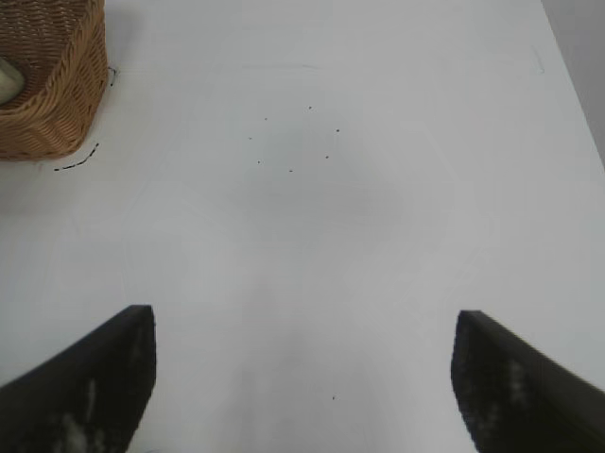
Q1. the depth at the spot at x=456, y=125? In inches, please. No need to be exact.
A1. about 19 inches

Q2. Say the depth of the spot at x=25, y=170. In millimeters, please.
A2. about 475 millimeters

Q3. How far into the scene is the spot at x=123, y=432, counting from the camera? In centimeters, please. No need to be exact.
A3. about 10 centimeters

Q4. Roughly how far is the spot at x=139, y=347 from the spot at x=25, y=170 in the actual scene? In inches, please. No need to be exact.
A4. about 17 inches

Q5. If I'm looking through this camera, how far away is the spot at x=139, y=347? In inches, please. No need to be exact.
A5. about 4 inches

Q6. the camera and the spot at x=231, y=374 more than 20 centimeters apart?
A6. yes

